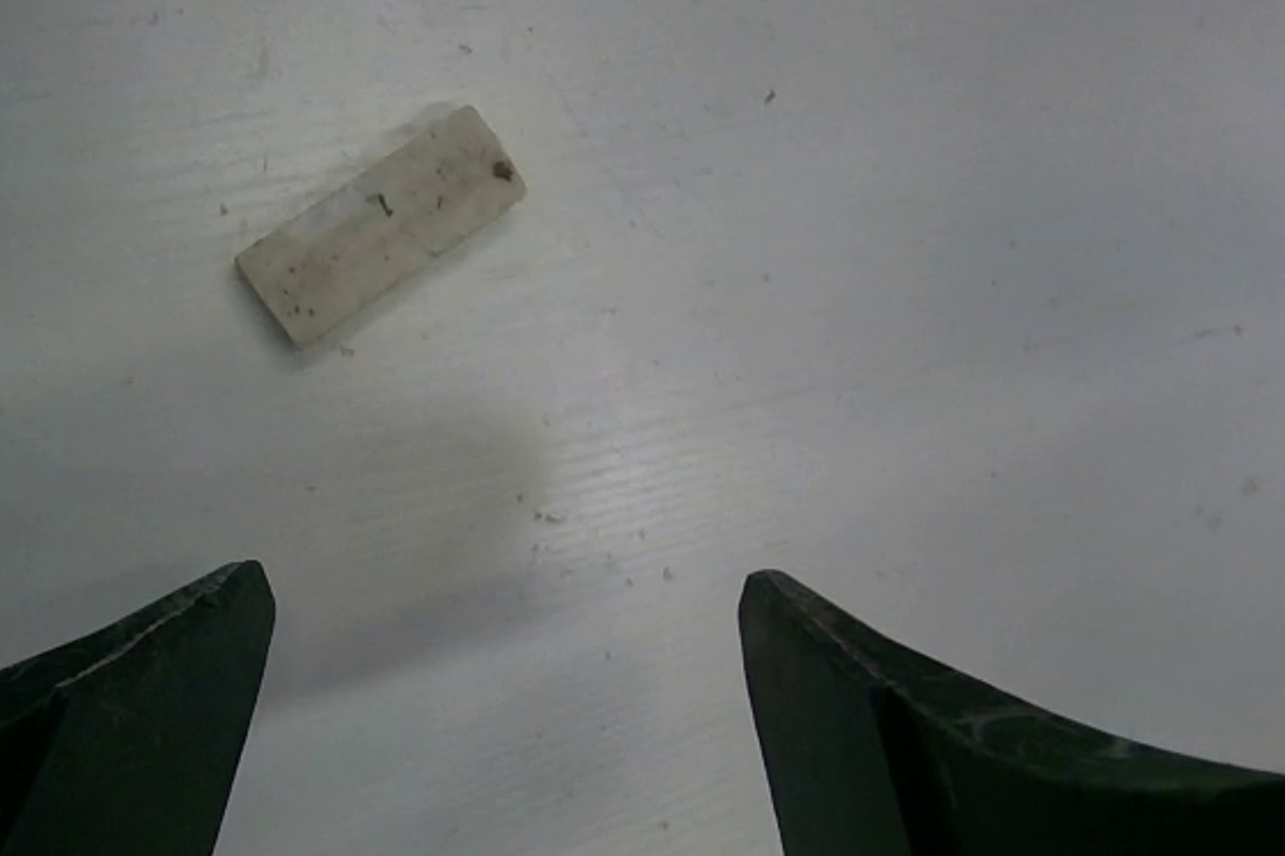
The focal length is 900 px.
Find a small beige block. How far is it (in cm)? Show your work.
Location: (450, 180)
Endpoints: (268, 303), (502, 146)
Size in the image = √((502 - 268)² + (303 - 146)²) = 282 px
Physical size ≈ 5.4 cm
Distance = focal length × physical size / size in the image = 900 × 5.4 / 282 = 17.2 cm
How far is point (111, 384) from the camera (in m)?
0.170
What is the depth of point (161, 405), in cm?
17.3
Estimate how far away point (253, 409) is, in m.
0.178
